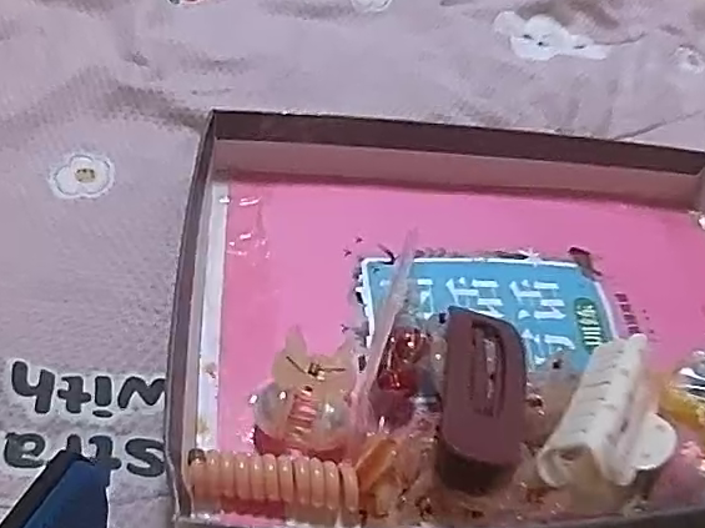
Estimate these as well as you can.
Which half of the picture would contain the maroon clip, left or right, after a flip that keeps the left and right edges where they are? -> right
If you had to point to where the maroon clip is, would you point right or left of centre? -> right
